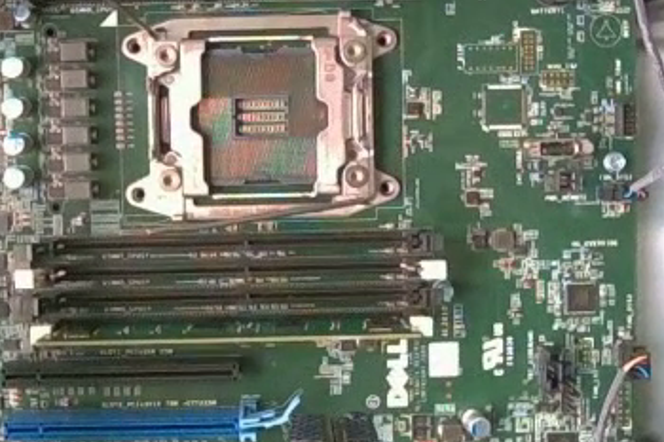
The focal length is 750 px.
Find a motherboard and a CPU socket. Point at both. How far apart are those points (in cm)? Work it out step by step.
Motherboard: pixel (205, 205), depth ≈ 28.5 cm
CPU socket: pixel (260, 101), depth ≈ 28.2 cm
Difference in the image plane ≈ 4.5 cm
Depth difference = 28.5 − 28.2 = 0.3 cm
Total distance = √(difference in the image plane² + depth difference²) = √(4.5² + 0.3²) = 4.5 cm
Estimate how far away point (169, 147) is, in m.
0.283
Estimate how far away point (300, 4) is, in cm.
28.4
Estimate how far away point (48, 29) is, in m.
0.283
